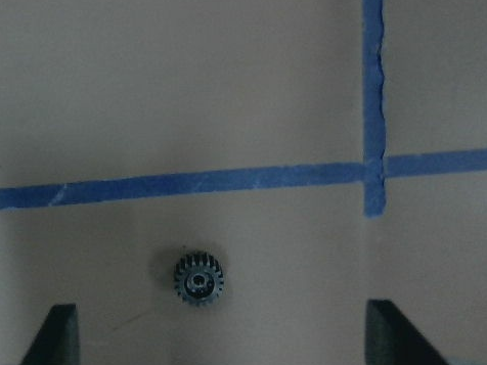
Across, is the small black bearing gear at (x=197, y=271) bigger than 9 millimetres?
Yes
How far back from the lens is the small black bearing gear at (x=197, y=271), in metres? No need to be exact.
0.19 metres
